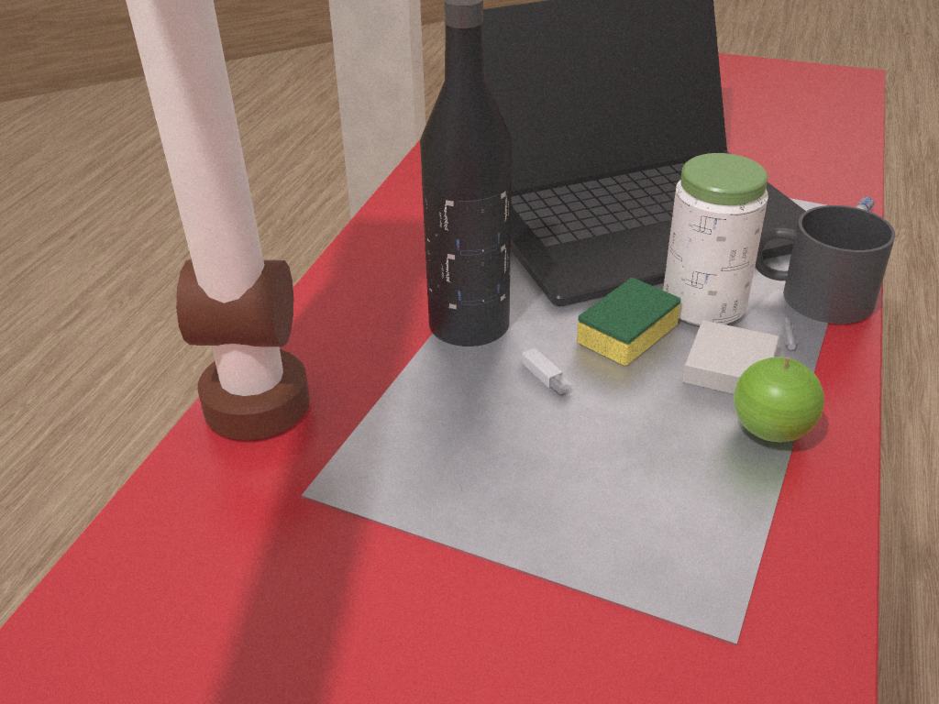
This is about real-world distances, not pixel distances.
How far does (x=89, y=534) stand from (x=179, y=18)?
1.233ft

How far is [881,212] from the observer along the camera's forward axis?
1.086 meters

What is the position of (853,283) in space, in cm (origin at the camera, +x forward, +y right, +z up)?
(89.0, 34.7, 6.2)

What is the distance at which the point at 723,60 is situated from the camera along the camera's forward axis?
144.6cm

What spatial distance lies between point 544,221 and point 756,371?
0.350m

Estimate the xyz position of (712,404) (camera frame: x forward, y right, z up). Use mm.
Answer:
(828, 205, -44)

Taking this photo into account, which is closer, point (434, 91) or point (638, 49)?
point (638, 49)

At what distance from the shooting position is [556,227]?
1039mm

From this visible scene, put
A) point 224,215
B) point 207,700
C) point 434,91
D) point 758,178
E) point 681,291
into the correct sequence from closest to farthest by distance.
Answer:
point 207,700, point 224,215, point 758,178, point 681,291, point 434,91

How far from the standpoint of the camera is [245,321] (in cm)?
74.1

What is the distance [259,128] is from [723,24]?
2.020 m

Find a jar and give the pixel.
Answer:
(715,236)

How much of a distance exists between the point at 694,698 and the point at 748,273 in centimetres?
41.4

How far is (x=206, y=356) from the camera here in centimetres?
235.4

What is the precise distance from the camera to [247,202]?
702 mm

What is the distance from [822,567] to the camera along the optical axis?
0.691m

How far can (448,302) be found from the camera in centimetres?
87.3

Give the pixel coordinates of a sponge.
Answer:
[628, 321]

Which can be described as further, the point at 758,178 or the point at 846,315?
the point at 846,315
